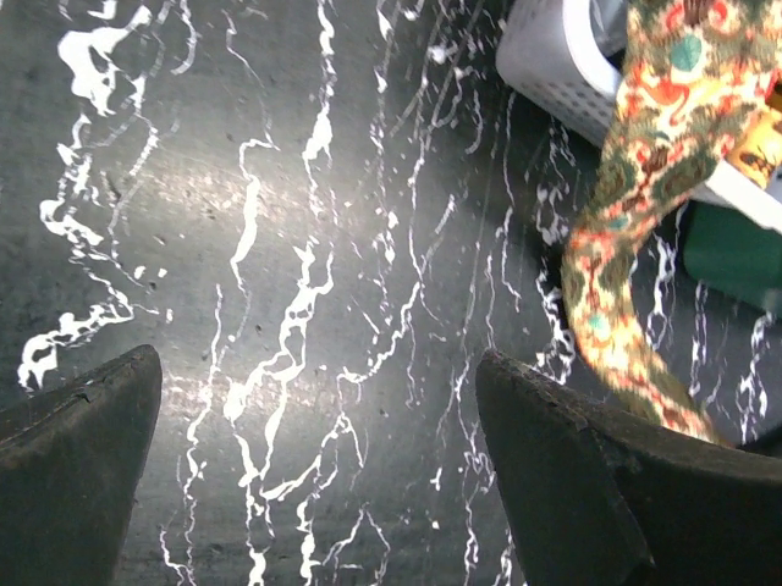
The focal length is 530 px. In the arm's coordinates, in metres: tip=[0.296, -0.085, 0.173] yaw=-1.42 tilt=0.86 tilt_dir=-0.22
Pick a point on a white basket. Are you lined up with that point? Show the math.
White basket: at (552, 64)
Spot straight below the gripper: (209, 304)
Error right in the picture ≈ 0.166 m
Error up in the picture ≈ 0.130 m
Picture right, in the arm's axes = (cos(yaw), sin(yaw)) = (cos(-1.42), sin(-1.42)) = (0.150, -0.989)
Picture up, in the arm's axes = (-sin(yaw), cos(yaw)) = (0.989, 0.150)
Move = error right * picture right + error up * picture up = 0.166 * (0.150, -0.989) + 0.130 * (0.989, 0.150) = (0.153, -0.145) m
New position = tip + move = (0.296, -0.085) + (0.153, -0.145) = (0.449, -0.230) m
Distance to move = sqrt(0.153^2 + (-0.145)^2) = 0.211 m
Lined up (within 0.02 m)? 0.211 >= 0.02, so no
